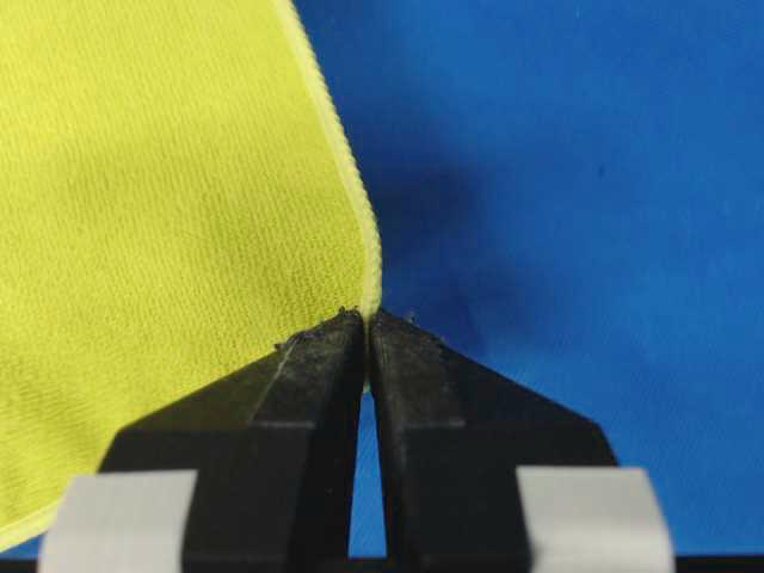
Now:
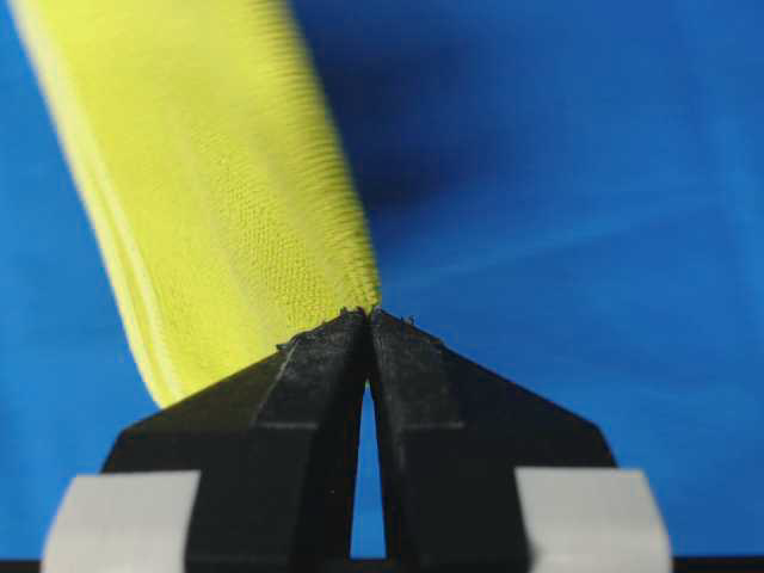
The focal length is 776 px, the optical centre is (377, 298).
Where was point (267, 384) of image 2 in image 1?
on the gripper
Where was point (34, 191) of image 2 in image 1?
out of view
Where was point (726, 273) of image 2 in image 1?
hidden
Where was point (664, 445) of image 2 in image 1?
out of view
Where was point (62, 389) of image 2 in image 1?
out of view
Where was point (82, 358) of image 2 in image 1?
out of view
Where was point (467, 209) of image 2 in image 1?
hidden
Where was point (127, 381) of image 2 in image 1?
out of view
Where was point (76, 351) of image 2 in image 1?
out of view
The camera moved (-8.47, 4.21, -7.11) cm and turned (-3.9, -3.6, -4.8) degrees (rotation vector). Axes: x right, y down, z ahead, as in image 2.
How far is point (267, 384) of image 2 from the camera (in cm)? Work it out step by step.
Match in image 1: it moves with the camera, so can't triangulate
Estimated depth ≈ 10.2 cm
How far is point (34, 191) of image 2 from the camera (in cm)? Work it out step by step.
Match in image 1: out of view, so can't triangulate
Estimated depth ≈ 28.4 cm
